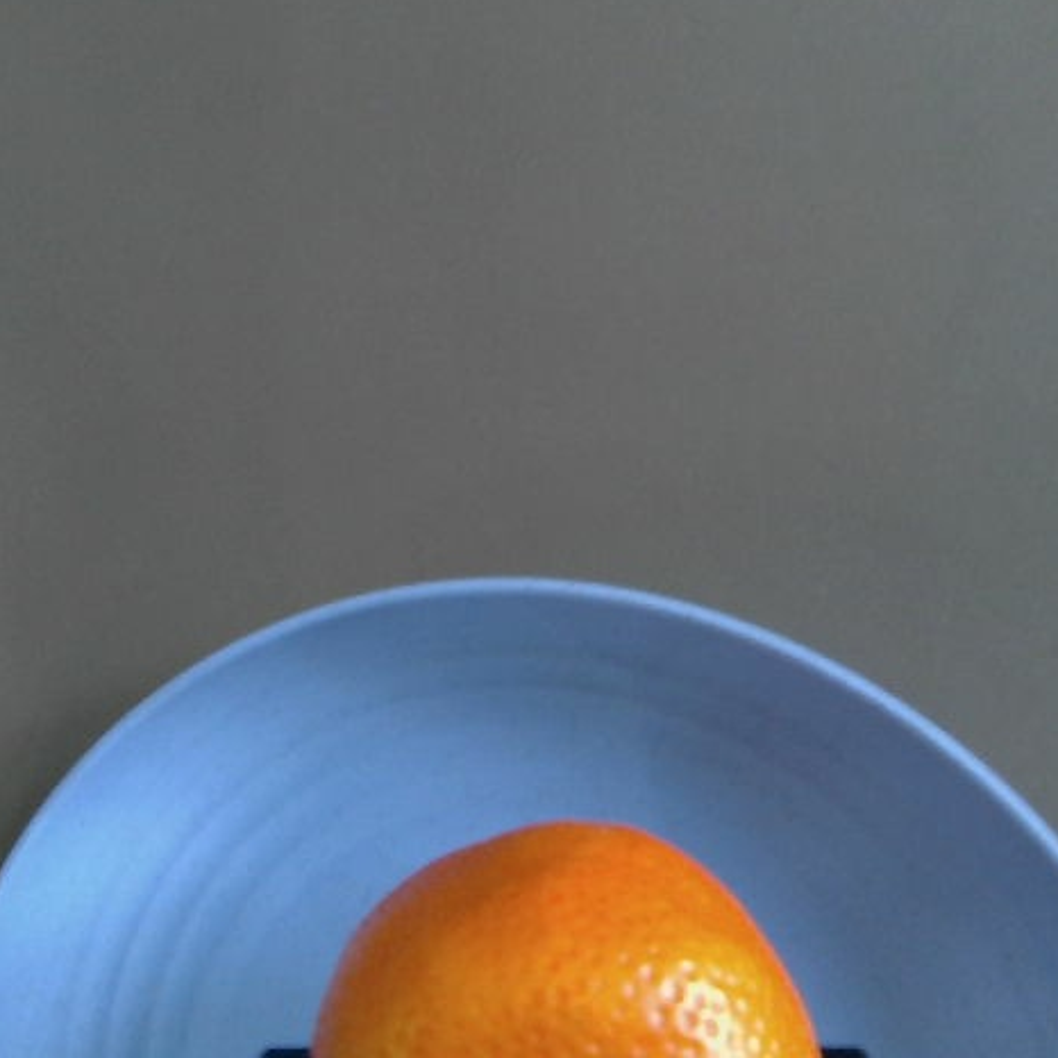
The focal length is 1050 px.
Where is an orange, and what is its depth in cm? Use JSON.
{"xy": [568, 952], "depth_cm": 12.2}
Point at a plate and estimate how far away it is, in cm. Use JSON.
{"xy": [264, 763], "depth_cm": 21.3}
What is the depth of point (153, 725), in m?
0.201
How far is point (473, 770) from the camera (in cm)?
21.4
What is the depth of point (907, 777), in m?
0.188
